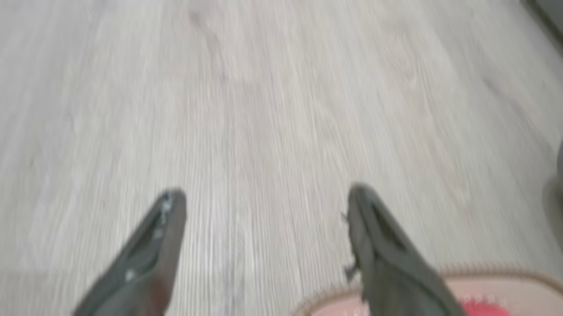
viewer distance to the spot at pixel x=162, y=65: 641 millimetres
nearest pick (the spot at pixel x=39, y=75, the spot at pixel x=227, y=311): The spot at pixel x=227, y=311
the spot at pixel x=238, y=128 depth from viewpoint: 592 millimetres
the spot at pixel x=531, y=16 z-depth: 936 millimetres
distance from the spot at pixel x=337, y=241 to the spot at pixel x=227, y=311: 159 millimetres
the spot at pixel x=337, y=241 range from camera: 514 millimetres
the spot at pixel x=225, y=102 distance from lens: 617 millimetres
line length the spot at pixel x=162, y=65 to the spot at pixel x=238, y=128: 172 millimetres
